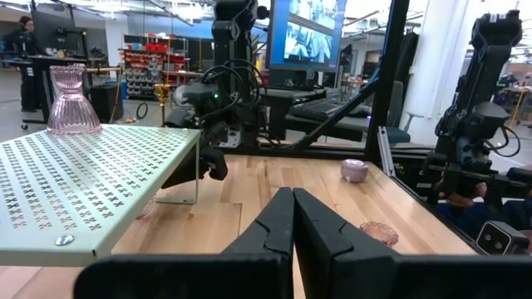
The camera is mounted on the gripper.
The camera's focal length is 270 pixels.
### Given the gripper's current pointing direction, how far ahead of the fingertips is the ribbed pink cup at 72,120?
A) 40.7 cm B) 23.4 cm C) 70.5 cm D) 13.5 cm
B)

### Right or left: which way to slide the gripper toward the ribbed pink cup at 72,120?
A) left B) right
A)

